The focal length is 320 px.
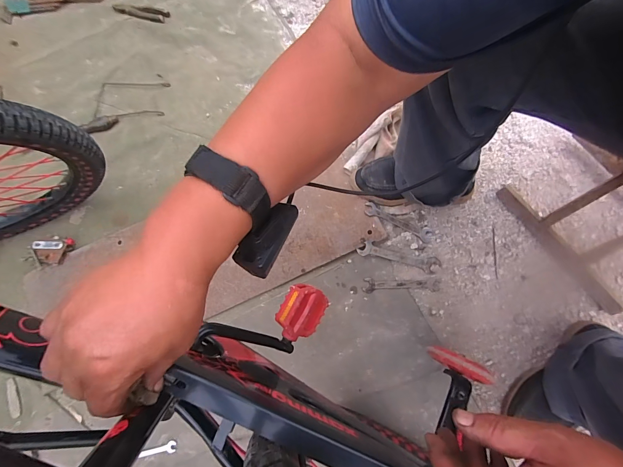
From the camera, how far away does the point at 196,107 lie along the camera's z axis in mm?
785

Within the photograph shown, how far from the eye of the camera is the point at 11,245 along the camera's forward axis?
68.9 centimetres

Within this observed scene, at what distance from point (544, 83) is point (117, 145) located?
83.3cm

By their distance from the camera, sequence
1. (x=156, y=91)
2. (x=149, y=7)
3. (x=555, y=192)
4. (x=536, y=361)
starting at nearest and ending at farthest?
(x=536, y=361) → (x=555, y=192) → (x=156, y=91) → (x=149, y=7)

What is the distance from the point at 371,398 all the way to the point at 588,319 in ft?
1.520

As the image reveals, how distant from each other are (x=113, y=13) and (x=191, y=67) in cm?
30.6

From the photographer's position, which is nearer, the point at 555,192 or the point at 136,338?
the point at 136,338

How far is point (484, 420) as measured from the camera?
9.16 inches

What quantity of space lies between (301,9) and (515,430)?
1058 mm

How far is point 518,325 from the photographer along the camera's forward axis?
0.639 meters

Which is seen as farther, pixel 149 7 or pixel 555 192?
pixel 149 7

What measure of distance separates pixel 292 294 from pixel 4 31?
3.788 ft

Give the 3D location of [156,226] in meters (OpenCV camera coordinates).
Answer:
(-0.108, -0.005, 0.220)

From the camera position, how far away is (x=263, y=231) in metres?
0.260

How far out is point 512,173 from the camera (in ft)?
2.379

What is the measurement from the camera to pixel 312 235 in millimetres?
679

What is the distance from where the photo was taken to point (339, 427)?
314 mm

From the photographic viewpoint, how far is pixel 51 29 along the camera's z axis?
2.903ft

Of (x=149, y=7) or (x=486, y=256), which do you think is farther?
(x=149, y=7)

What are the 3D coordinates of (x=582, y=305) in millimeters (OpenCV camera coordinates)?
(550, 146, 641)

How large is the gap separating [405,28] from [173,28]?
0.940m

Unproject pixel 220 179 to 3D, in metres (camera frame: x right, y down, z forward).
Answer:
(-0.062, -0.037, 0.216)

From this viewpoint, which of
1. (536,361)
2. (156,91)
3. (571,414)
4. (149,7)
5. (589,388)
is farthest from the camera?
(149,7)
